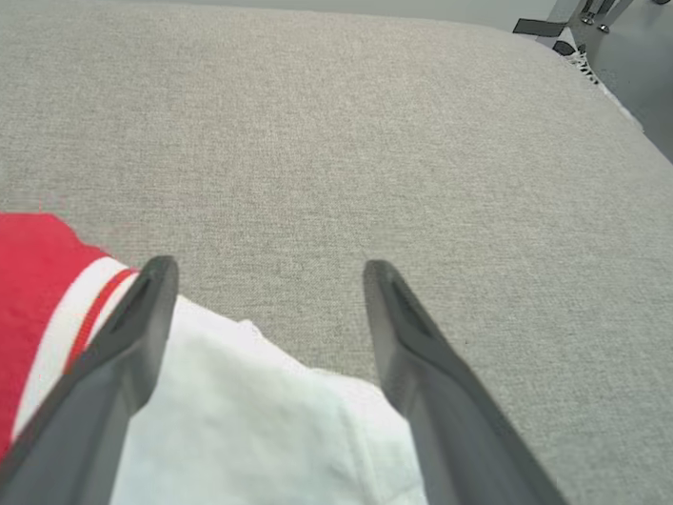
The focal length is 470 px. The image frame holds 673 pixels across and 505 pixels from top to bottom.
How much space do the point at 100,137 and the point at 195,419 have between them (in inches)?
5.75

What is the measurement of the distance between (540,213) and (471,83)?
118 millimetres

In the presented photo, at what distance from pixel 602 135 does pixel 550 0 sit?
32.1 centimetres

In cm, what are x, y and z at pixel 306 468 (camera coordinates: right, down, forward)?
(-1.0, 6.7, 14.9)

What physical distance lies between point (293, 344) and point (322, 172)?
0.312 feet

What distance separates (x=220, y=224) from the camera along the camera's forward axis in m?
0.20

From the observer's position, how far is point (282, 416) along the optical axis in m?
0.15

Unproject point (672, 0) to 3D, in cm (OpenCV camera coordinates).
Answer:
(112.8, -85.4, 171.3)

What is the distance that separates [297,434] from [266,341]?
0.104ft

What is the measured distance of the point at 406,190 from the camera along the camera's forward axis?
0.24 m

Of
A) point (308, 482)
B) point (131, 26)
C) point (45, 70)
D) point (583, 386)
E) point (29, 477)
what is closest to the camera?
point (29, 477)

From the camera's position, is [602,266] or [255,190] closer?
[255,190]

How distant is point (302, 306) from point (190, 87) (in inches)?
5.88

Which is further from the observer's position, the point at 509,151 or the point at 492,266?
the point at 509,151

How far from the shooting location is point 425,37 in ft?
1.21

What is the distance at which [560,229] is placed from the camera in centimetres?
25.9

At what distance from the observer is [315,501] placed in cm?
14.8

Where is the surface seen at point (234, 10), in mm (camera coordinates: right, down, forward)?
(-75, -182, 334)

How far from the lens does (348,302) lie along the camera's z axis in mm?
196

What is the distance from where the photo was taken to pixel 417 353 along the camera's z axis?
0.09m

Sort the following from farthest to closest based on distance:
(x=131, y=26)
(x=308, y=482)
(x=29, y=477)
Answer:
(x=131, y=26), (x=308, y=482), (x=29, y=477)

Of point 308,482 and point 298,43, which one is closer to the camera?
point 308,482

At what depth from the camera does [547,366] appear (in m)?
0.21
